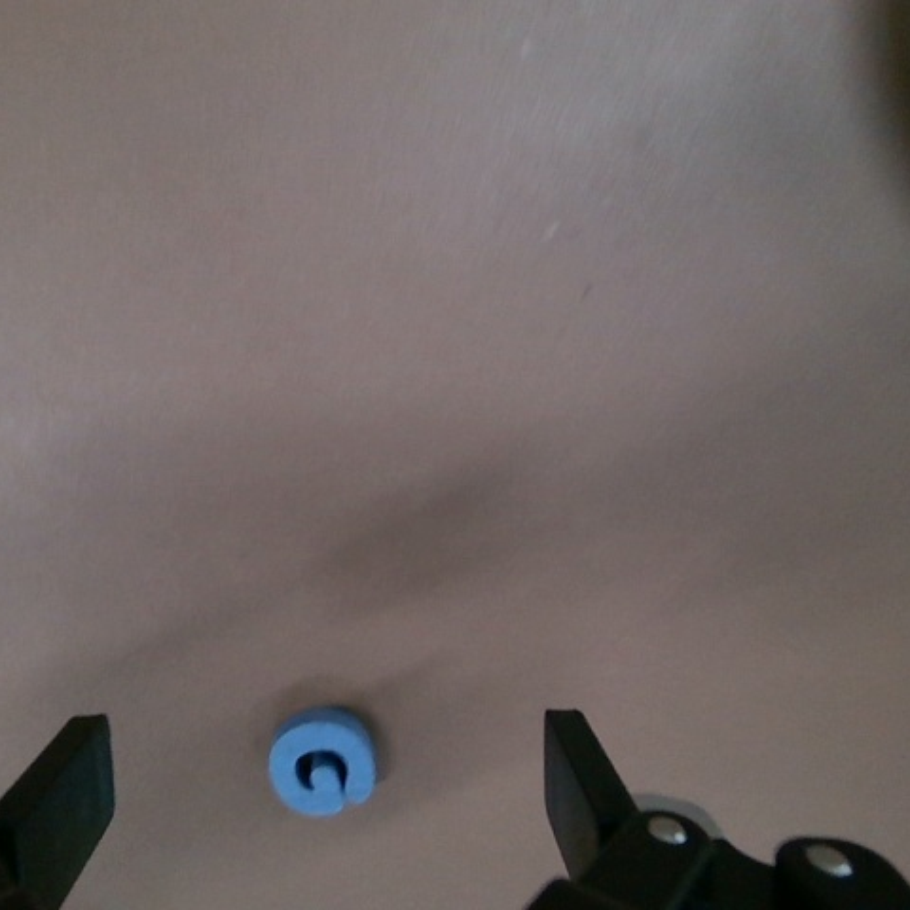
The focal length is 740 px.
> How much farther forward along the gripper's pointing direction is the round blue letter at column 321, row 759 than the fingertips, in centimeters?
5.1
